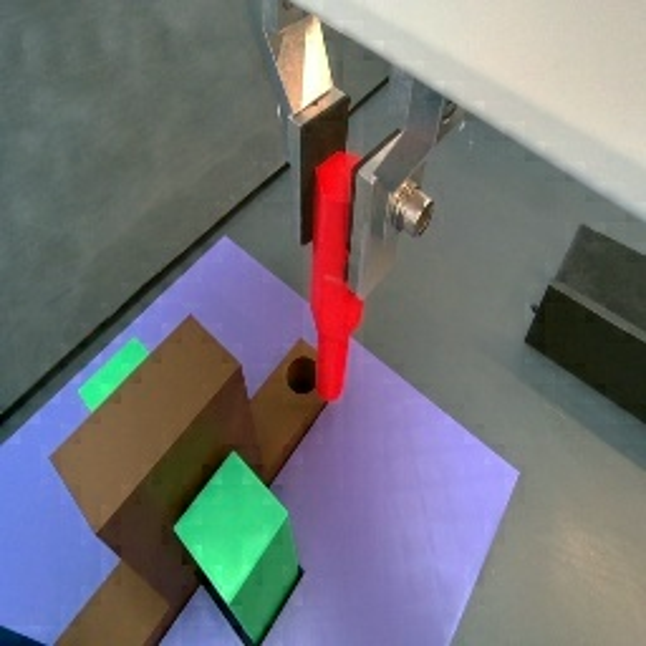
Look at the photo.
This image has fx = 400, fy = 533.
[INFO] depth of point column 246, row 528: 140mm.
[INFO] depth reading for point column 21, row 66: 305mm.
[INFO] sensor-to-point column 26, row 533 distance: 196mm.
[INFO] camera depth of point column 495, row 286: 341mm.
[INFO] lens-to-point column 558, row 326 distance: 282mm.
